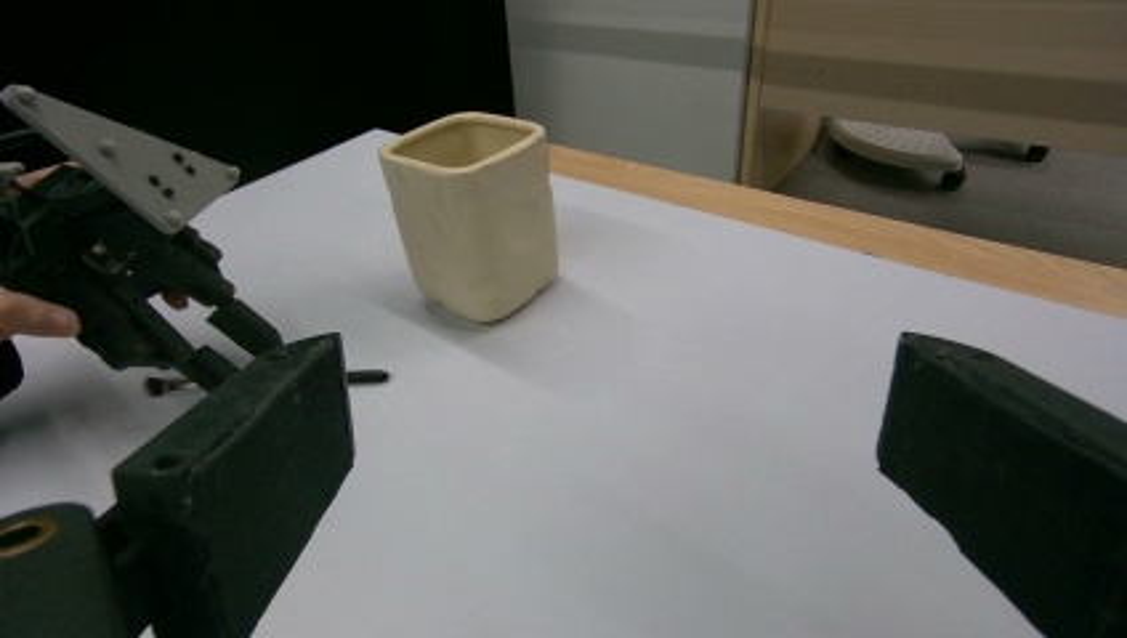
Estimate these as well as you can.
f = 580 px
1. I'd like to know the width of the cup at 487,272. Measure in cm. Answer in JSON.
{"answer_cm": 9}
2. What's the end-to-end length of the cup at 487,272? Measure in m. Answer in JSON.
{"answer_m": 0.13}
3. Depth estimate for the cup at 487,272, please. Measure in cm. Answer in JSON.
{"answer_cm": 34}
